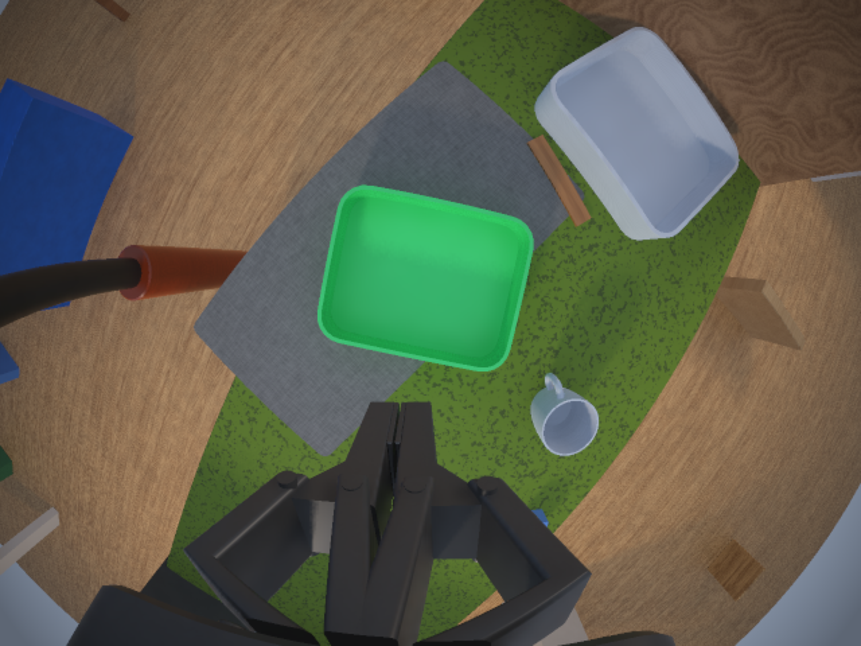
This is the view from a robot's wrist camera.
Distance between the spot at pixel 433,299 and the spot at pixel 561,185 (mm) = 242mm
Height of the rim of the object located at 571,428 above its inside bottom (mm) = 77mm
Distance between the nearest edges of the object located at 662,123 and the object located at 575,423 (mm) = 232mm
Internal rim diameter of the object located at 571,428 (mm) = 77mm
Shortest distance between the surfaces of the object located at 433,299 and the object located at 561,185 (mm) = 81mm
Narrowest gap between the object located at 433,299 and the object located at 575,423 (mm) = 69mm
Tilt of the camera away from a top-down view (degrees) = 9°
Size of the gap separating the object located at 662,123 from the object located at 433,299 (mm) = 134mm
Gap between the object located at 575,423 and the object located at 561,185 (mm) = 207mm
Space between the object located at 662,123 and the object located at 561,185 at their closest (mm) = 12mm
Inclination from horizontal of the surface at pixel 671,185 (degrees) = 0°
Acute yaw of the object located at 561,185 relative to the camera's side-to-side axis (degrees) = 59°
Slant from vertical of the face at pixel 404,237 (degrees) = 90°
